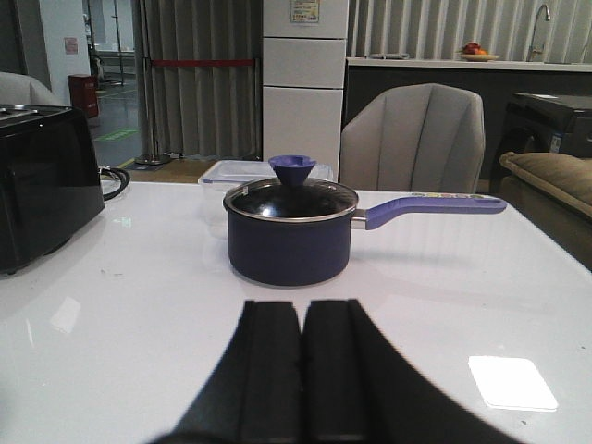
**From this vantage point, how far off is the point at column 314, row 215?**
about 526 millimetres

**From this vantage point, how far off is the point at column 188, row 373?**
about 401 millimetres

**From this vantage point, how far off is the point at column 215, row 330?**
about 461 millimetres

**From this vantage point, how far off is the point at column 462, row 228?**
about 747 millimetres

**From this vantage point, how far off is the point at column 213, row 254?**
about 628 millimetres

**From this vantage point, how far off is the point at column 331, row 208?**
about 546 millimetres

